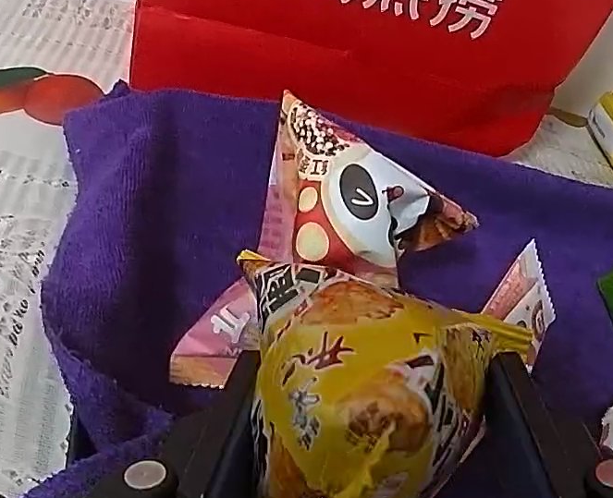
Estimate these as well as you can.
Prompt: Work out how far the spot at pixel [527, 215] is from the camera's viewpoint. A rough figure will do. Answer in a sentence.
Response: Judging by eye, the spot at pixel [527, 215] is 261 millimeters from the camera.

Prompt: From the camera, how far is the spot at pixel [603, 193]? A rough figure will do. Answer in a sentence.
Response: The depth of the spot at pixel [603, 193] is 268 millimeters.

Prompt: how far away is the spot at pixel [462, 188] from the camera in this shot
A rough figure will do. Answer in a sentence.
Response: Along the camera's viewing axis, the spot at pixel [462, 188] is 250 millimeters out.

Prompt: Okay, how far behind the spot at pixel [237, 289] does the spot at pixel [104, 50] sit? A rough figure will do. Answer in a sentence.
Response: The additional distance from the camera to the spot at pixel [104, 50], beyond the spot at pixel [237, 289], is 125 millimeters.

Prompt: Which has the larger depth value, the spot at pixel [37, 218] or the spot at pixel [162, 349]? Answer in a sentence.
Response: Of the spot at pixel [37, 218] and the spot at pixel [162, 349], the more remote from the camera is the spot at pixel [37, 218].

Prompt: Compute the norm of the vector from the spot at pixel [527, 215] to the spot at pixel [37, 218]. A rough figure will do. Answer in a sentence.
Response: Measured point to point, the spot at pixel [527, 215] and the spot at pixel [37, 218] are 220 millimeters apart.

